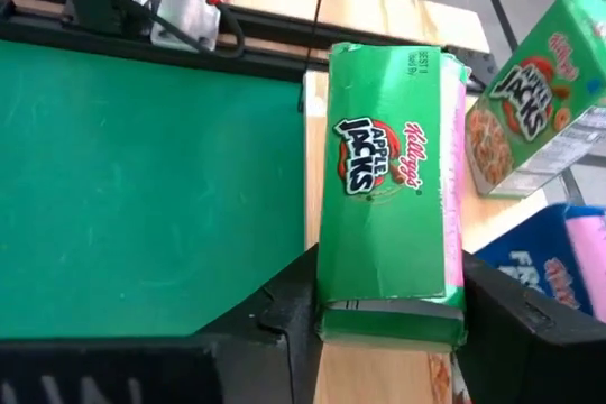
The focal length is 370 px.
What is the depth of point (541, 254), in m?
0.136
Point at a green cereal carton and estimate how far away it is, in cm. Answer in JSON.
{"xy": [577, 83], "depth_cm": 19.6}
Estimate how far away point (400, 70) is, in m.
0.091
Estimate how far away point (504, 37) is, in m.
2.025
